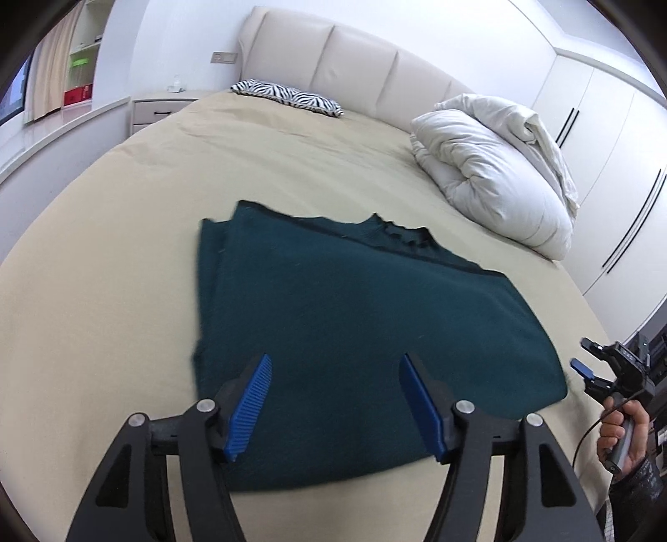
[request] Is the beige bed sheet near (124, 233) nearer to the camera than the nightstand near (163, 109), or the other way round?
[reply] The closer one is the beige bed sheet.
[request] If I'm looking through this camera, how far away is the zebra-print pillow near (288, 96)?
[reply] The zebra-print pillow near (288, 96) sits about 981 mm away.
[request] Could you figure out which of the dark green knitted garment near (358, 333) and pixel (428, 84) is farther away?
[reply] Pixel (428, 84), I'd say.
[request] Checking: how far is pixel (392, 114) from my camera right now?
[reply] Roughly 1355 mm.
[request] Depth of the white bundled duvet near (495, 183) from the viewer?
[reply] That's 492 mm.
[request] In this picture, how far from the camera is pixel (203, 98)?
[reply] About 726 mm from the camera.
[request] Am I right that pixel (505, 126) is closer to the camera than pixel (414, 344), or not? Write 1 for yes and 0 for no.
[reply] 0
